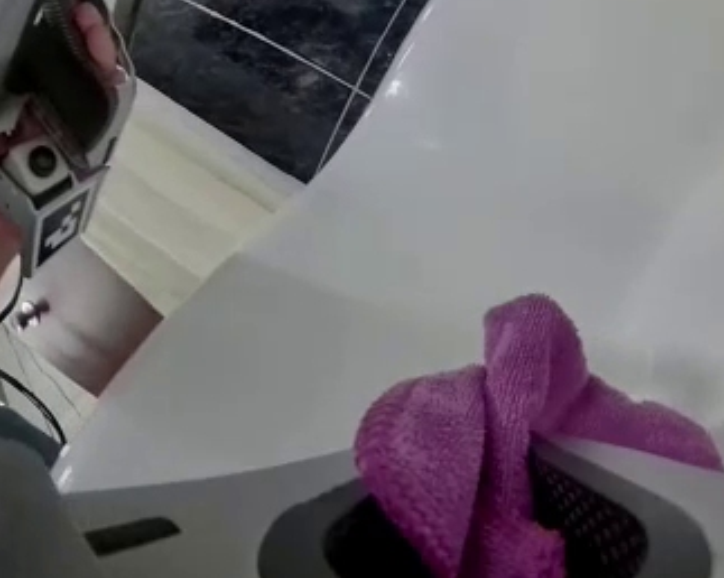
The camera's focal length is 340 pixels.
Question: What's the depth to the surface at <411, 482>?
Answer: Approximately 7.5 cm

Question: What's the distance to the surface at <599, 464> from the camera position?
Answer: Approximately 6.5 cm

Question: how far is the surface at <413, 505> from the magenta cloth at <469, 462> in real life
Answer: Approximately 1.8 cm

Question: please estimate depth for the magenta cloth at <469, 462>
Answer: Approximately 8.0 cm

